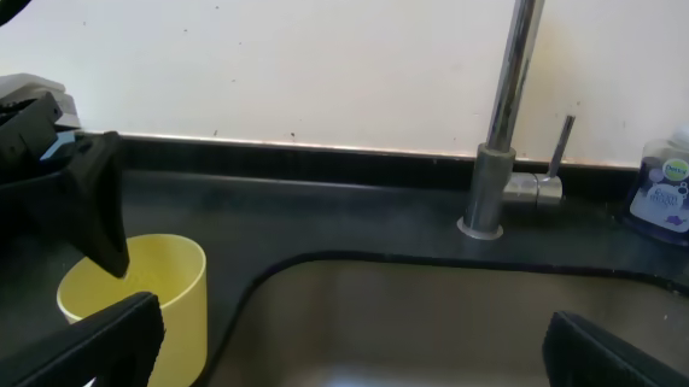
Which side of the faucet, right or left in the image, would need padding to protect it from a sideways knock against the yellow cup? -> Left
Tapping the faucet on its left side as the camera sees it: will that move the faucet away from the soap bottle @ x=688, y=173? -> No
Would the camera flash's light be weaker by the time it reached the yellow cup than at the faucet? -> No
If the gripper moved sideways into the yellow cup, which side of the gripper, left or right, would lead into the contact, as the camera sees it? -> Left
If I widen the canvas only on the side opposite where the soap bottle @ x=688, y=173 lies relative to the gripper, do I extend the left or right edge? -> Left
